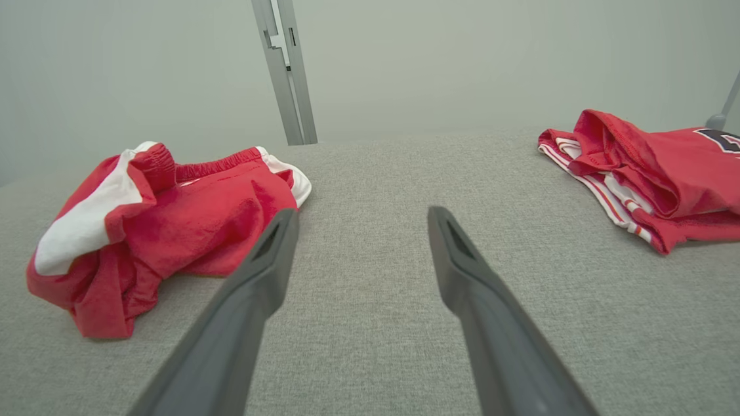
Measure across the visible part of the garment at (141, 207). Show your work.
True size ≈ 12.4 cm
Edge pixels: (100, 164), (208, 275)
Size in the image = √((208 - 100)² + (275 - 164)²) = 155 px
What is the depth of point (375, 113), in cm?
76.3
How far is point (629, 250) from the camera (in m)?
0.237
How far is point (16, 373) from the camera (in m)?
0.212
